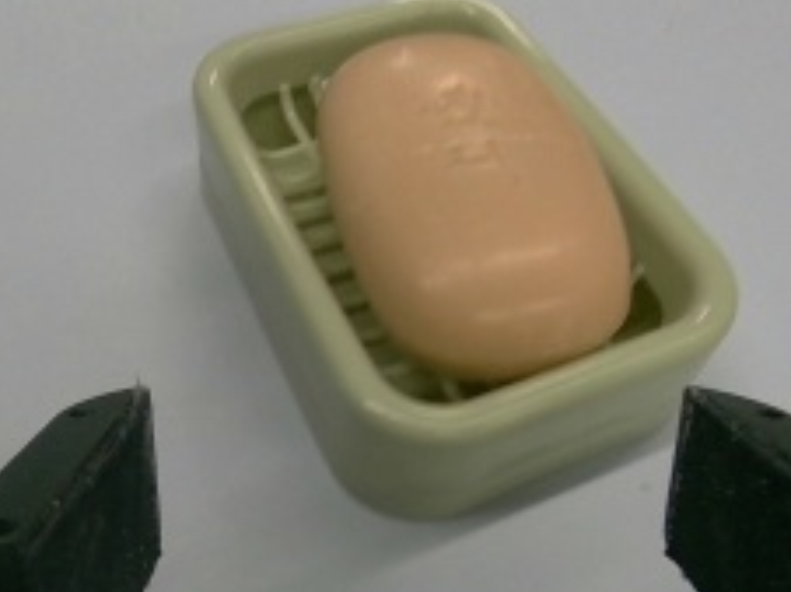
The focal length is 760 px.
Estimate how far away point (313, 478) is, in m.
0.161
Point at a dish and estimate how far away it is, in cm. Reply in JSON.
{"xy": [502, 446], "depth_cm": 14.1}
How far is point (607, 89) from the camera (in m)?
0.226
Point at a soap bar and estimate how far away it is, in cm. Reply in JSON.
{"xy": [477, 211], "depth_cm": 14.6}
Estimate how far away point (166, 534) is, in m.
0.155
